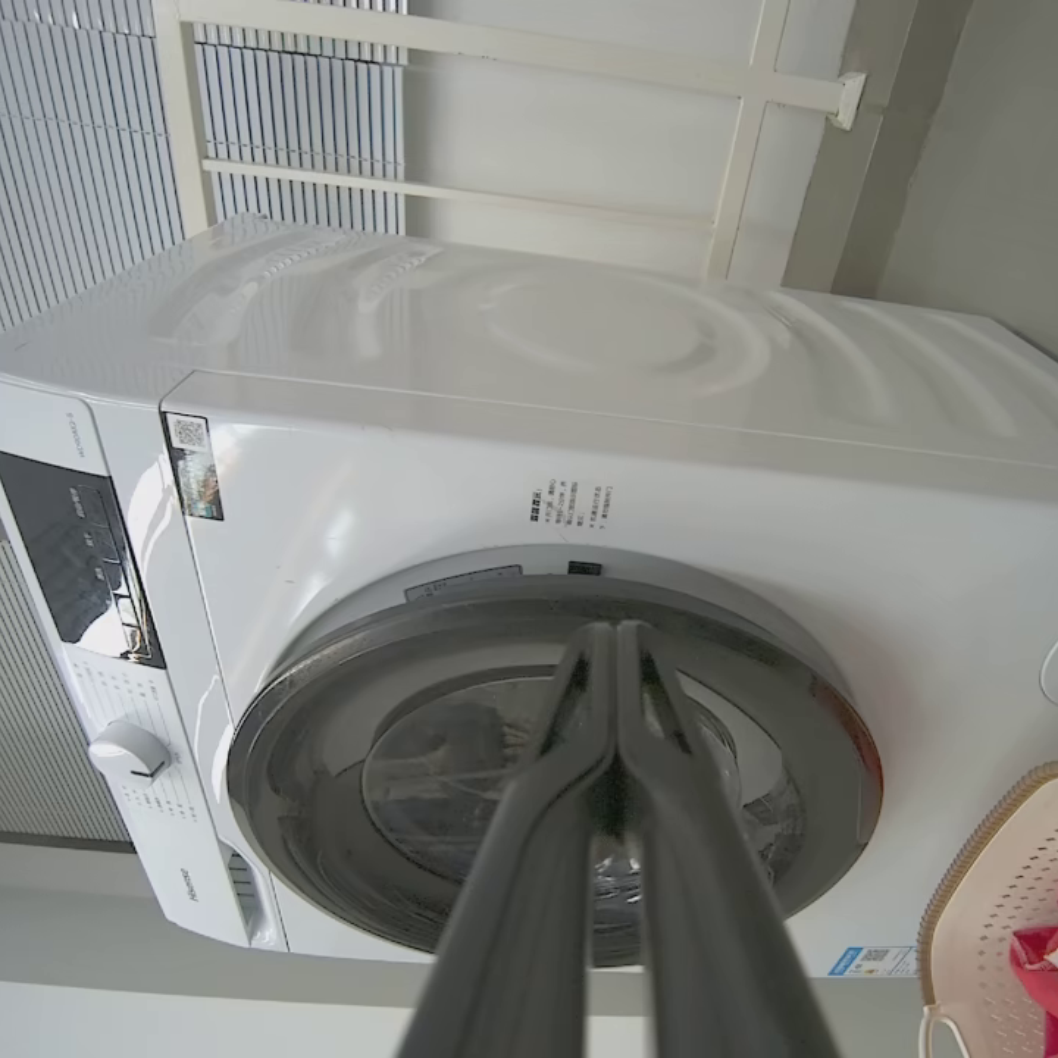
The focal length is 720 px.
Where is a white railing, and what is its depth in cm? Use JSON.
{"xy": [753, 83], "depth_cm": 94.6}
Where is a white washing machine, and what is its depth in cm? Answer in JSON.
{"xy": [368, 453], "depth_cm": 38.2}
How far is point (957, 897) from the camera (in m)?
0.532
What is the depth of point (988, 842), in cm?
49.8
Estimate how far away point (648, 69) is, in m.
0.941
